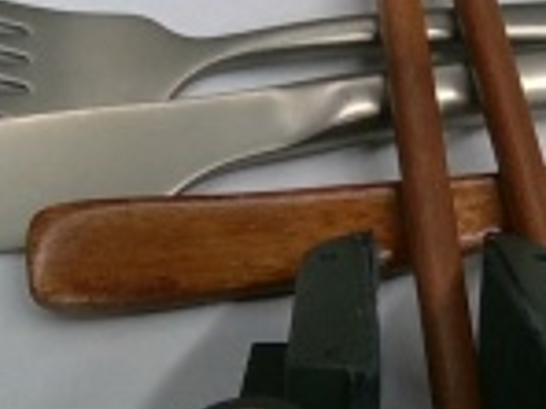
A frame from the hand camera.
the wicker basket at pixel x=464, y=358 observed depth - Can't see any wicker basket.
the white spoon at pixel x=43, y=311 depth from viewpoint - Not in frame.
